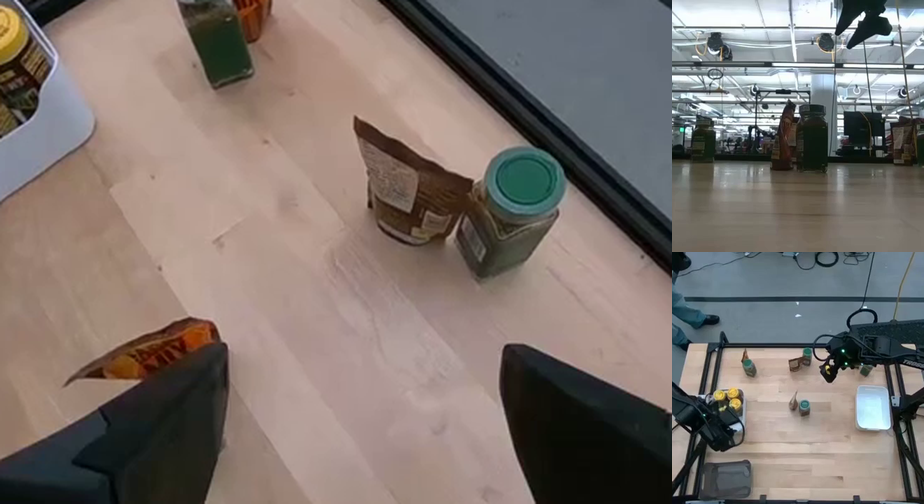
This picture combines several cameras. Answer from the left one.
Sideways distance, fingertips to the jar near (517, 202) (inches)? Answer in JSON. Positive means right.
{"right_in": 4.1}
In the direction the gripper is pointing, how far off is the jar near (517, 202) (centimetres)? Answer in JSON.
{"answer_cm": 20.3}
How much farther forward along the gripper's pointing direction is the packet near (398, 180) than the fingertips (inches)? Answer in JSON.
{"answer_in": 9.9}
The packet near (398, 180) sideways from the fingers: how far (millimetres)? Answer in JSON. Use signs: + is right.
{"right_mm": 44}
